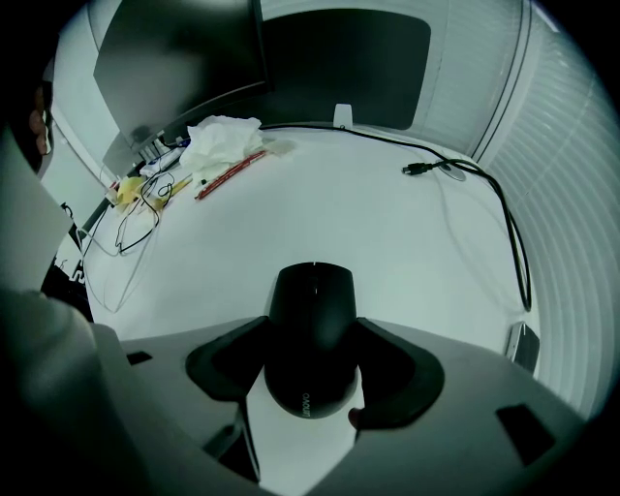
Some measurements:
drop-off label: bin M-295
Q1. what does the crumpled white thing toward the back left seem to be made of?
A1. it looks like thin plastic or tissue paper.

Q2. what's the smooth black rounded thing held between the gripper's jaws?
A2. it's a computer mouse.

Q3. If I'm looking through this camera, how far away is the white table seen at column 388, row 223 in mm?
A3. Roughly 152 millimetres.

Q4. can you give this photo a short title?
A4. robot gripper at a white desk

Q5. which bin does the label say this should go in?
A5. it should go in bin M-295.

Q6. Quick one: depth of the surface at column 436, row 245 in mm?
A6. Roughly 135 millimetres.

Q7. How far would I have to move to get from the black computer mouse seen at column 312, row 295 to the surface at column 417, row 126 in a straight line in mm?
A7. Roughly 417 millimetres.

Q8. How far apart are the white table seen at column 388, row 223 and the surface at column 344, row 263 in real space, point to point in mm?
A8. Roughly 71 millimetres.

